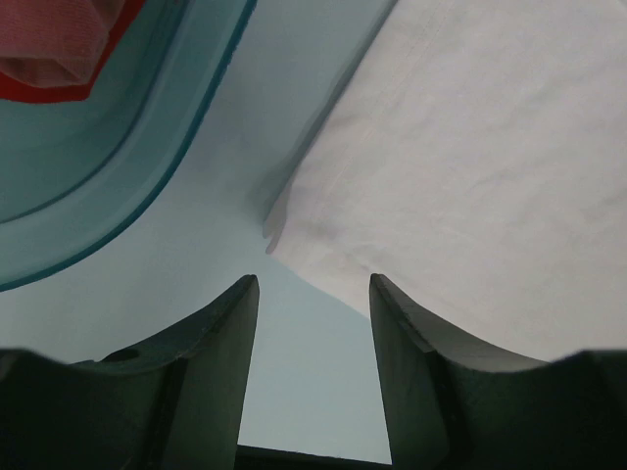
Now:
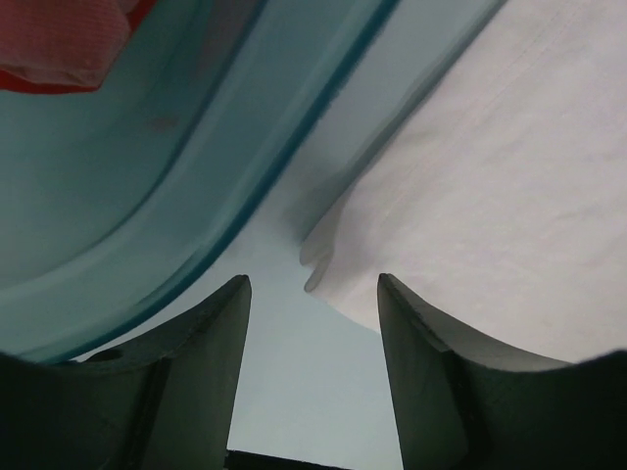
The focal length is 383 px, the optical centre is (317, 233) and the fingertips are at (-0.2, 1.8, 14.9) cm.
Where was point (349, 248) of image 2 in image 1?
[300, 218]
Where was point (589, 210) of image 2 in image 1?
[502, 174]
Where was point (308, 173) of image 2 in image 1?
[262, 159]
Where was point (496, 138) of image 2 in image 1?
[408, 118]
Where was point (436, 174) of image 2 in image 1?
[365, 152]
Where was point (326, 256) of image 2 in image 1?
[281, 225]
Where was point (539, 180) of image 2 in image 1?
[453, 151]
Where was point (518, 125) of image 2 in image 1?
[424, 106]
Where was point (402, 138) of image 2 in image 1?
[332, 122]
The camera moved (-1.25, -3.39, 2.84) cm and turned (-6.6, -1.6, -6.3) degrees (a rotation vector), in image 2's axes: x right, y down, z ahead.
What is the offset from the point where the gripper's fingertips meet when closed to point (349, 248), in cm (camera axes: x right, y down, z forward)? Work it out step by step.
Same point in image 1: (300, 218)
Lens distortion: small
With the camera's turn undone = (300, 218) rotated by (6.6, 1.6, 6.3) degrees = (315, 172)
Disparity in y = 172 − 248 = -76 px
Pixels from centre = 172 − 233 = -61 px
Depth = (focal length × move down − pixels from centre × move ahead) / disparity = (383 × (-3.39) − (-61) × 2.84) / (-76) = (-1298.37 − (-173.24)) / (-76) = -1125.13 / (-76) = 14.8 cm
Right of the camera = (x − centre x) × depth / focal length = (349 − 317) × 14.8 / 383 = 1.2 cm
Down from the camera = (y − centre y) × depth / focal length = (248 − 233) × 14.8 / 383 = 0.6 cm
Offset = (right, down, depth) − fingertips = (1.2, 0.6, 14.8) − (-0.2, 1.8, 14.9) = (1.4, -1.2, -0.1) cm
Between the fingers? maybe
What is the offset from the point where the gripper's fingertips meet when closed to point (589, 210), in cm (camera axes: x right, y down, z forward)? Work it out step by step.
Same point in image 1: (502, 174)
Lens distortion: small
With the camera's turn undone = (502, 174) rotated by (6.6, 1.6, 6.3) degrees = (528, 149)
Disparity in x = 528 − 589 = -61 px
Pixels from centre = 528 − 317 = 211 px
Depth = (focal length × move right − pixels from centre × move ahead) / disparity = (383 × (-1.25) − 211 × 2.84) / (-61) = (-478.75 − 599.24) / (-61) = -1077.99 / (-61) = 17.7 cm
Right of the camera = (x − centre x) × depth / focal length = (589 − 317) × 17.7 / 383 = 12.6 cm
Down from the camera = (y − centre y) × depth / focal length = (210 − 233) × 17.7 / 383 = -1.1 cm
Offset = (right, down, depth) − fingertips = (12.6, -1.1, 17.7) − (-0.2, 1.8, 14.9) = (12.8, -2.9, 2.8) cm
Between the fingers? no
